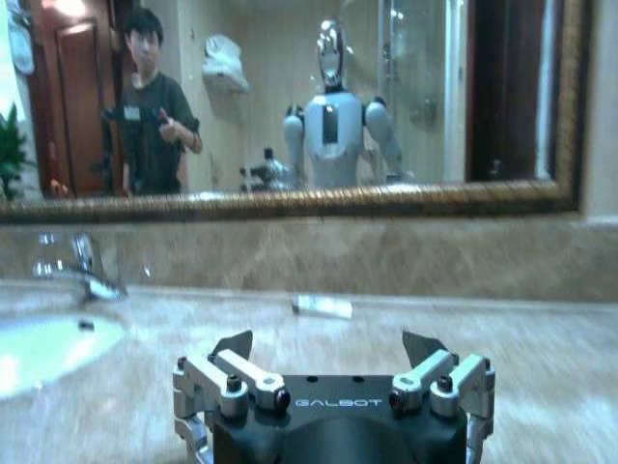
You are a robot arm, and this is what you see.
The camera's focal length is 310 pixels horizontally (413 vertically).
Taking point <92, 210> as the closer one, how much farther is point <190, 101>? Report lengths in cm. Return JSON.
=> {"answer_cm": 126}
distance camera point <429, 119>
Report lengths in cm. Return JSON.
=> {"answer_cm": 251}
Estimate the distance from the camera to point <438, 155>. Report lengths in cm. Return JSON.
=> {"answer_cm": 243}
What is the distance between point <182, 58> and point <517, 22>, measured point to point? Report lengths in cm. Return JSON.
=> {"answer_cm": 192}
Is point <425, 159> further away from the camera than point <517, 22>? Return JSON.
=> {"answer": true}
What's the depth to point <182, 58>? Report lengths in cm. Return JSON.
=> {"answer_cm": 213}
